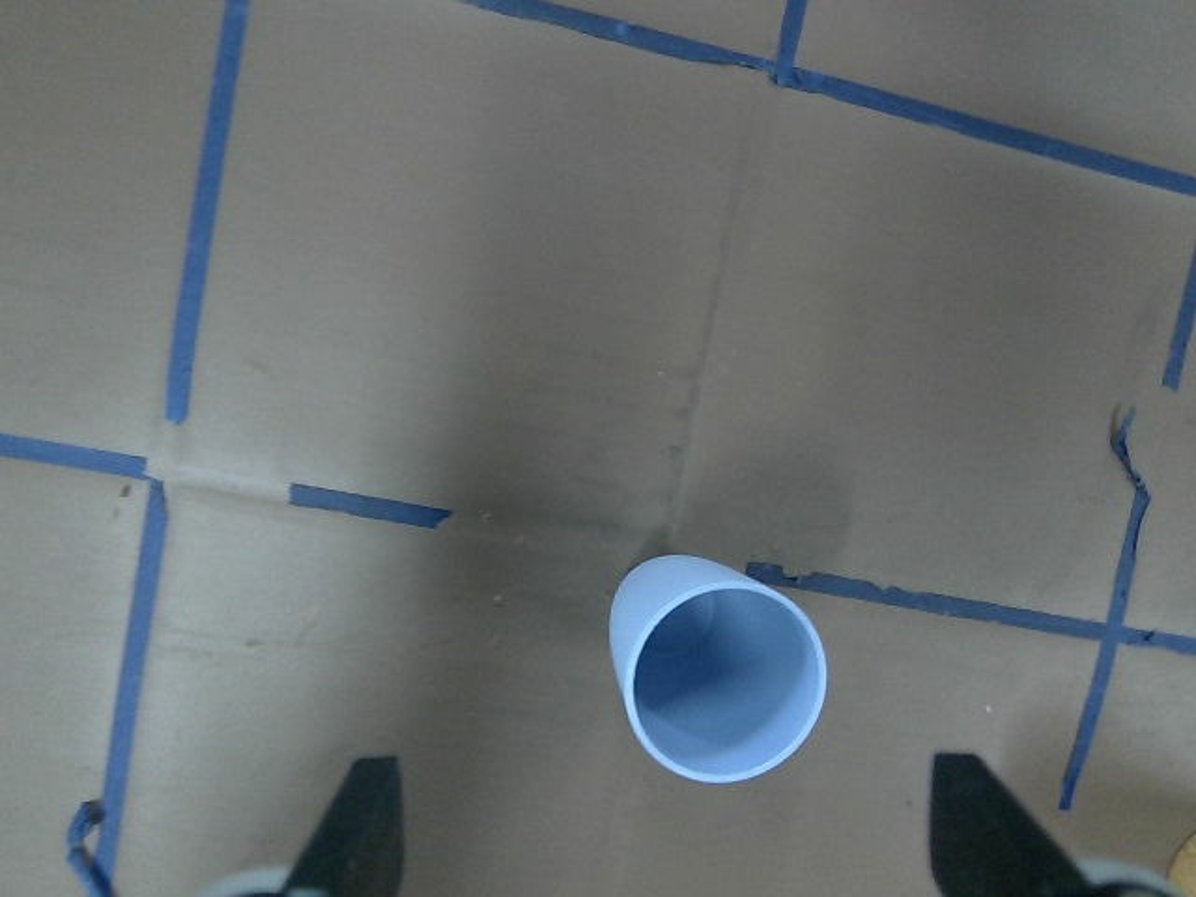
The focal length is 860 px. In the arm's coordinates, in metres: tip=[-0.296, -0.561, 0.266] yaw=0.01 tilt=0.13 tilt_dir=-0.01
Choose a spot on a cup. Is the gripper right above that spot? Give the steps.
Cup: pixel (716, 668)
Going straight down, the gripper lands at: (560, 513)
Error right in the image ~ 0.072 m
Error up in the image ~ -0.073 m
Image right, in the arm's axes = (cos(yaw), sin(yaw)) = (cos(0.01), sin(0.01)) = (1.000, 0.010)
Image up, in the arm's axes = (-sin(yaw), cos(yaw)) = (-0.010, 1.000)
Move = error right * image right + error up * image up = 0.072 * (1.000, 0.010) + (-0.073) * (-0.010, 1.000) = (0.073, -0.072) m
New position = tip + move = (-0.296, -0.561) + (0.073, -0.072) = (-0.223, -0.633) m
Length of the move = sqrt(0.073**2 + (-0.072)**2) = 0.103 m
Lined up (within 0.02 m)? 0.103 >= 0.02, so no
